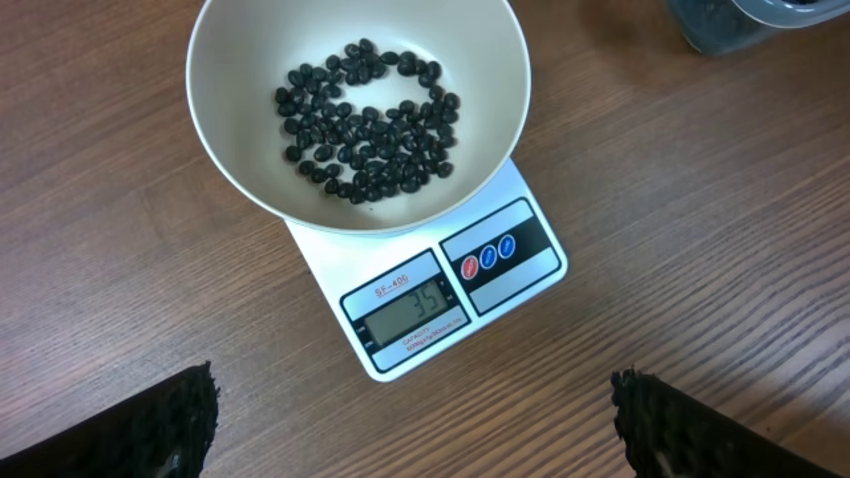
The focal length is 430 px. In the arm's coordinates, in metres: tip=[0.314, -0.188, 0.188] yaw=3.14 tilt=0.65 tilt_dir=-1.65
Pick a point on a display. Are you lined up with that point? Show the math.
Display: pixel (415, 308)
Spot straight below the gripper: (407, 346)
Error right in the image ≈ 0.004 m
Error up in the image ≈ 0.024 m
Image right, in the arm's axes = (cos(yaw), sin(yaw)) = (cos(3.14), sin(3.14)) = (-1.000, 0.002)
Image up, in the arm's axes = (-sin(yaw), cos(yaw)) = (-0.002, -1.000)
Move = error right · image right + error up · image up = 0.004 · (-1.000, 0.002) + 0.024 · (-0.002, -1.000) = (-0.004, -0.024) m
Goal = tip + move = (0.314, -0.188) + (-0.004, -0.024) = (0.310, -0.212) m
Length of the move = √((-0.004)² + (-0.024)²) = 0.024 m
Lined up (within 0.02 m)? 0.024 ≥ 0.02, so no
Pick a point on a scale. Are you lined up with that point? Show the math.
Scale: pixel (438, 299)
Spot straight below the gripper: (407, 346)
Error right in the image ≈ 0.020 m
Error up in the image ≈ 0.030 m
Image right, in the arm's axes = (cos(yaw), sin(yaw)) = (cos(3.14), sin(3.14)) = (-1.000, 0.002)
Image up, in the arm's axes = (-sin(yaw), cos(yaw)) = (-0.002, -1.000)
Move = error right · image right + error up · image up = 0.020 · (-1.000, 0.002) + 0.030 · (-0.002, -1.000) = (-0.020, -0.030) m
Goal = tip + move = (0.314, -0.188) + (-0.020, -0.030) = (0.294, -0.218) m
Length of the move = √((-0.020)² + (-0.030)²) = 0.036 m
Lined up (within 0.02 m)? 0.036 ≥ 0.02, so no
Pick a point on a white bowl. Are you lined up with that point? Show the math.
White bowl: pixel (241, 120)
Spot straight below the gripper: (407, 346)
Error right in the image ≈ -0.097 m
Error up in the image ≈ 0.127 m
Image right, in the arm's axes = (cos(yaw), sin(yaw)) = (cos(3.14), sin(3.14)) = (-1.000, 0.002)
Image up, in the arm's axes = (-sin(yaw), cos(yaw)) = (-0.002, -1.000)
Move = error right · image right + error up · image up = -0.097 · (-1.000, 0.002) + 0.127 · (-0.002, -1.000) = (0.097, -0.127) m
Goal = tip + move = (0.314, -0.188) + (0.097, -0.127) = (0.411, -0.315) m
Length of the move = √(0.097² + (-0.127)²) = 0.160 m
Lined up (within 0.02 m)? 0.160 ≥ 0.02, so no
